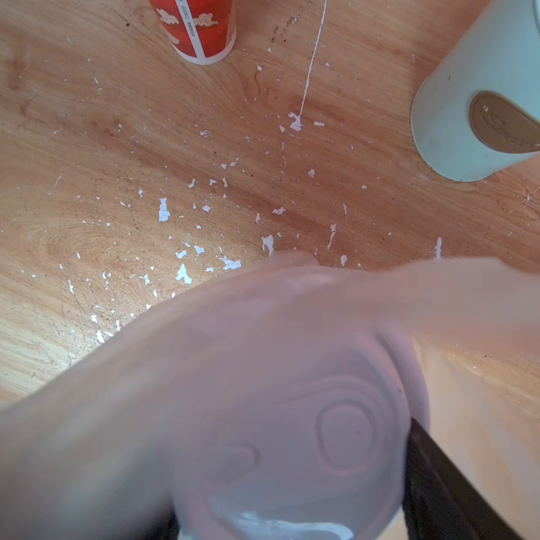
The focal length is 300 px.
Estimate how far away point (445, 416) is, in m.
0.276
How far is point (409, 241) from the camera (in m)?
0.285
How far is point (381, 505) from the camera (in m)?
0.083
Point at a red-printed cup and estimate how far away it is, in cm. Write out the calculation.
Pixel: (200, 29)
Endpoints: (166, 32), (236, 32)
Span in pixels = 236 - 166 = 70 px
True span ≈ 5.6 cm
Depth = focal length * true span / span in pixels = 300 * 5.6 / 70 = 24.0 cm
